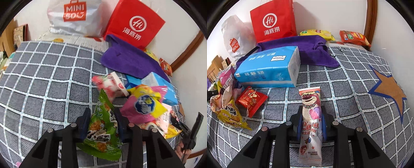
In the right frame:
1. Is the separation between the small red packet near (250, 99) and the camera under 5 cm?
No.
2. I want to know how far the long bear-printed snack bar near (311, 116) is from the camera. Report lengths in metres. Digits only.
0.09
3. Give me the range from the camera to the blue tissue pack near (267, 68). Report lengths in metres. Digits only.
0.11
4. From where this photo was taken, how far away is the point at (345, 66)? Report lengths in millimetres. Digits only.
191
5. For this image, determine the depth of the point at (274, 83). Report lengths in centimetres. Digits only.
14
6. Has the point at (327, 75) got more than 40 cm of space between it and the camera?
No.
